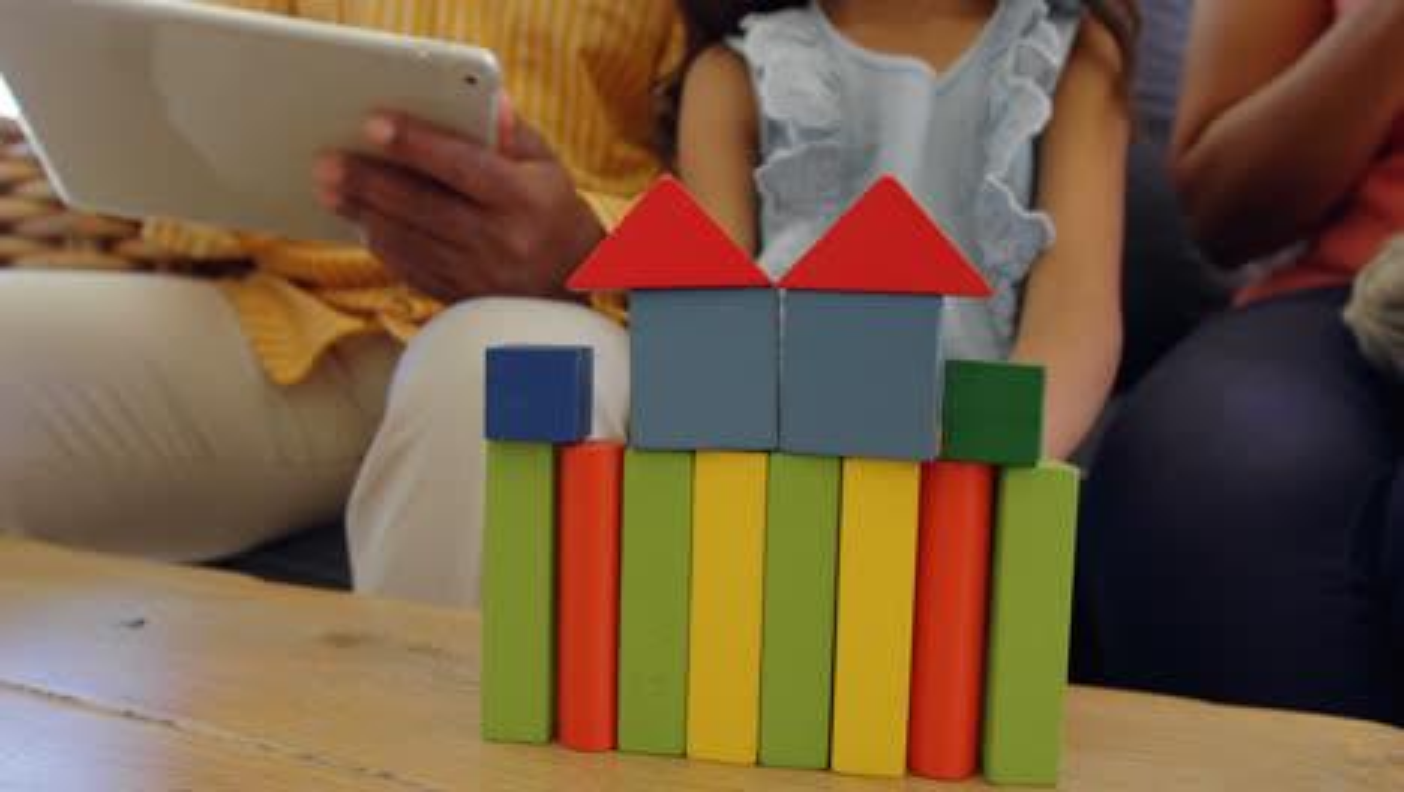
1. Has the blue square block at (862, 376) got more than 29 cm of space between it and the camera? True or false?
True.
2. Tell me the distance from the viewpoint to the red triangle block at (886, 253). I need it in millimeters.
481 mm.
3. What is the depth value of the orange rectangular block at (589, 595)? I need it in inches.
20.1 in.
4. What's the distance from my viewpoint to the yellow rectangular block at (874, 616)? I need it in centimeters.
49.4 cm.
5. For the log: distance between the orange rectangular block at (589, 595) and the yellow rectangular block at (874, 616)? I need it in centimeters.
11.3 cm.
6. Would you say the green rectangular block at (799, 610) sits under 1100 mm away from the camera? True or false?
True.
